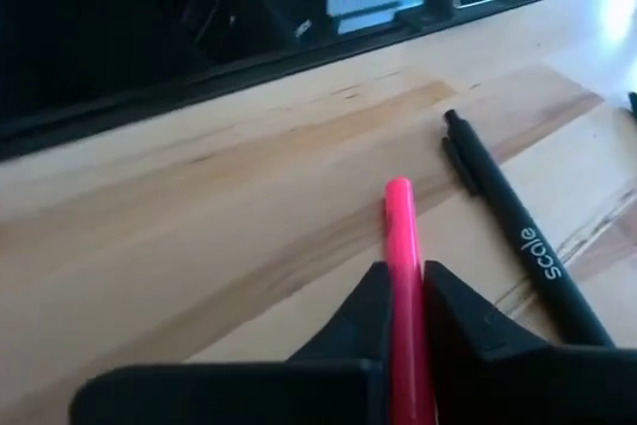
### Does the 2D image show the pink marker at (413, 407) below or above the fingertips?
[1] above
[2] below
[2] below

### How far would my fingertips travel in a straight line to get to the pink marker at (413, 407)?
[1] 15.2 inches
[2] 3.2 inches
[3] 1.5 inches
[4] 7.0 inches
[3] 1.5 inches

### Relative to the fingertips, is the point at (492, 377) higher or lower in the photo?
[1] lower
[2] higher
[1] lower

